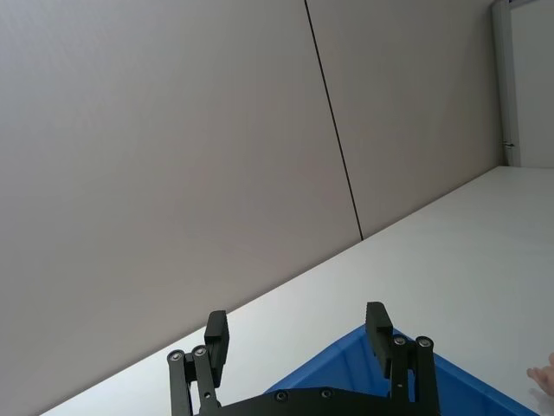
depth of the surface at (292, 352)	41.4 cm
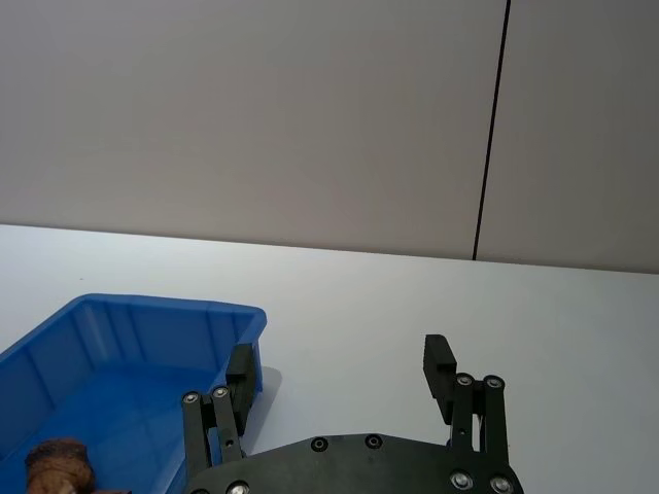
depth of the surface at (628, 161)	44.3 cm
